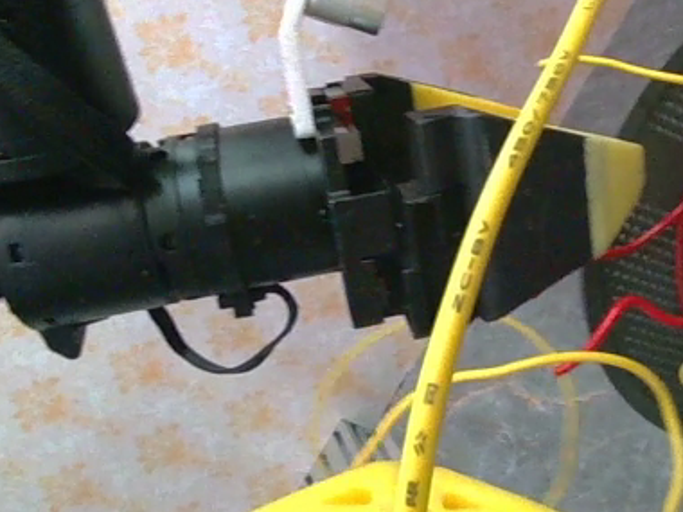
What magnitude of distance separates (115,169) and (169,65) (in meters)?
0.464

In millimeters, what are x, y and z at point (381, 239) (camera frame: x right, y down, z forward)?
(12, -5, 202)

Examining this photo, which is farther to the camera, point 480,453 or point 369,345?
point 369,345

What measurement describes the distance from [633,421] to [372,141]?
29.6 centimetres

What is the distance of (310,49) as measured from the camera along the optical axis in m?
0.665

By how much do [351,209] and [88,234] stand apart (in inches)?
3.12

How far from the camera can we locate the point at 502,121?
0.603 ft

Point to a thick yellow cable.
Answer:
[496, 221]

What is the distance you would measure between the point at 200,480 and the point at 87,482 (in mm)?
109

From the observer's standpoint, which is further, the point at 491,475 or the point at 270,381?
the point at 270,381

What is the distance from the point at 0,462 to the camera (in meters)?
0.705

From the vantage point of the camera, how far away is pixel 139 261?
0.219 m

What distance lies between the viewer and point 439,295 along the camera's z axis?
20.1 cm

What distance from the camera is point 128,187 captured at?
0.707 feet

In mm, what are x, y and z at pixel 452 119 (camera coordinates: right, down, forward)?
(30, -37, 186)

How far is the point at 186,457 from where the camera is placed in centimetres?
74.9

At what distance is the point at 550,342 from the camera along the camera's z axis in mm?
529

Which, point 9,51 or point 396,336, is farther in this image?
point 396,336
